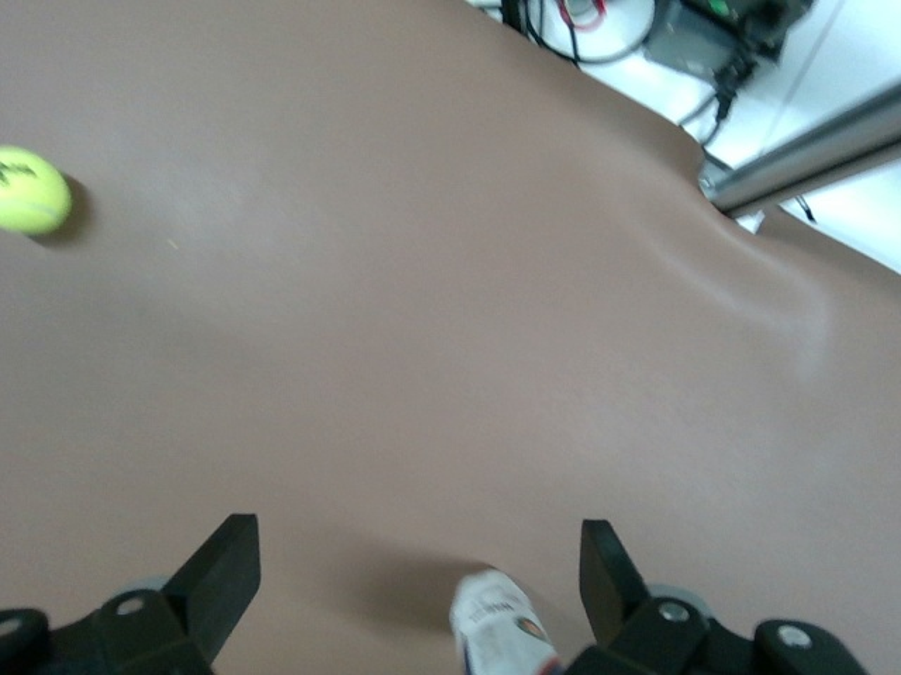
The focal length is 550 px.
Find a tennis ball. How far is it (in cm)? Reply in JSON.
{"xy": [35, 200], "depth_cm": 45.2}
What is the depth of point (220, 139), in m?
0.516
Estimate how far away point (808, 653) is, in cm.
9.3
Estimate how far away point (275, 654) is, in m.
0.518
